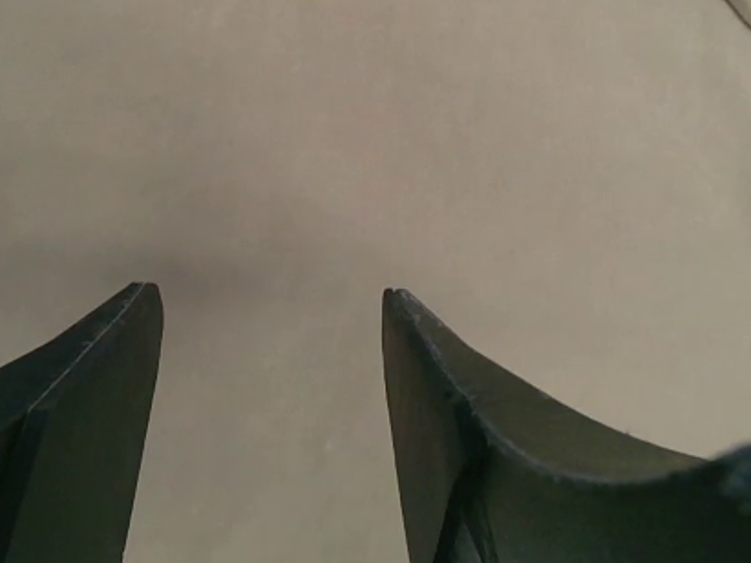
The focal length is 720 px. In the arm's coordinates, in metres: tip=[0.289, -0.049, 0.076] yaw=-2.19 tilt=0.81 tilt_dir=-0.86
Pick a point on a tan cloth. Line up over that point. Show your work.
Tan cloth: at (271, 28)
Going straight down, the gripper lands at: (223, 252)
Gap right in the picture ≈ 0.015 m
Gap up in the picture ≈ 0.067 m
Picture right, in the arm's axes = (cos(yaw), sin(yaw)) = (cos(-2.19), sin(-2.19)) = (-0.580, -0.814)
Picture up, in the arm's axes = (-sin(yaw), cos(yaw)) = (0.814, -0.580)
Move = gap right × picture right + gap up × picture up = 0.015 × (-0.580, -0.814) + 0.067 × (0.814, -0.580) = (0.046, -0.051) m
Goal = tip + move = (0.289, -0.049) + (0.046, -0.051) = (0.335, -0.100) m
Distance to move = √(0.046² + (-0.051)²) = 0.069 m
Lined up to begin with (within 0.02 m)? 0.069 ≥ 0.02, so no
